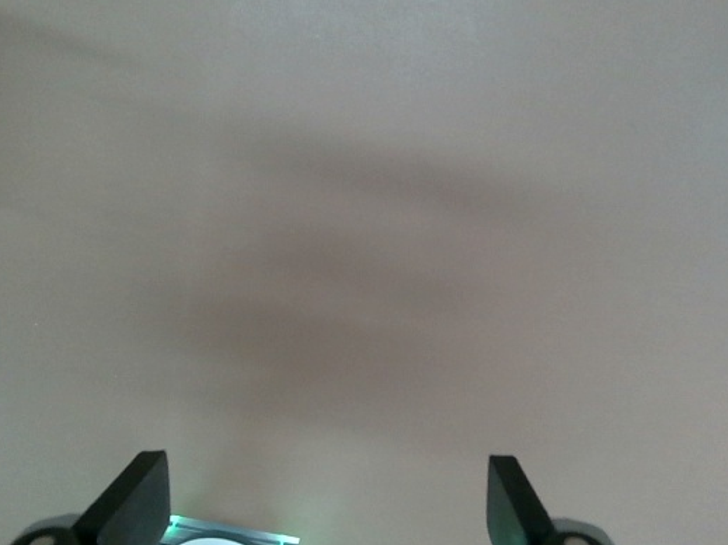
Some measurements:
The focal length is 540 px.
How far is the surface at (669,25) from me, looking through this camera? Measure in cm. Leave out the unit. 45.8
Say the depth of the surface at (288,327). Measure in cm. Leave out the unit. 56.6
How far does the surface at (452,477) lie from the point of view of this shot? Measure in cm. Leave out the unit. 63.8
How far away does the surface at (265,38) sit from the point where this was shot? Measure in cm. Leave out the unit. 46.3
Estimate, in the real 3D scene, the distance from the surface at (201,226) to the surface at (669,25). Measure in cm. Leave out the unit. 45.7
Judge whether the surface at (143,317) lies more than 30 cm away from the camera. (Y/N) Y.
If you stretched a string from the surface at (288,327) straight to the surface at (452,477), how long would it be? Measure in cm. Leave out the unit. 27.0
